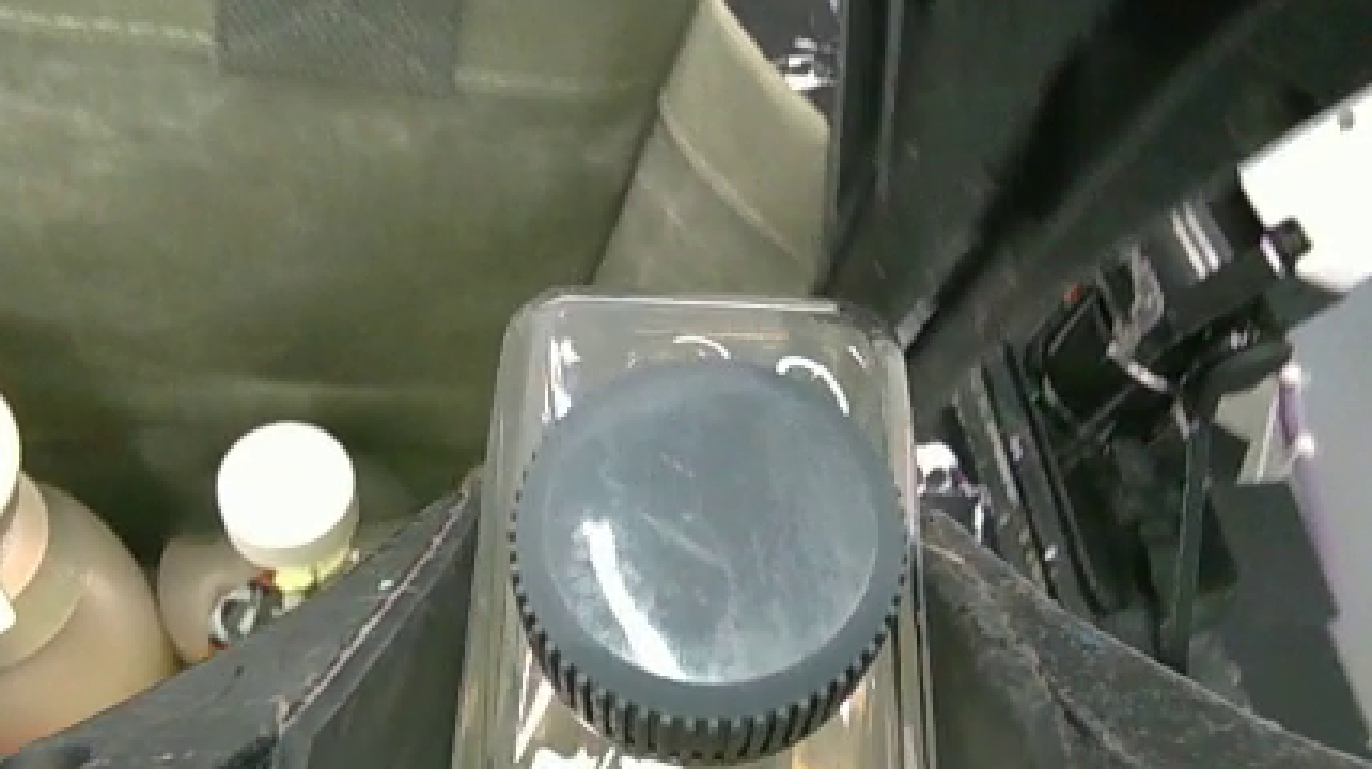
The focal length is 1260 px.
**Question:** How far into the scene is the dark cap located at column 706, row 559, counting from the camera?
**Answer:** 4.2 inches.

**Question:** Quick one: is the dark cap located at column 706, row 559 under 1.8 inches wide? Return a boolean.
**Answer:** True

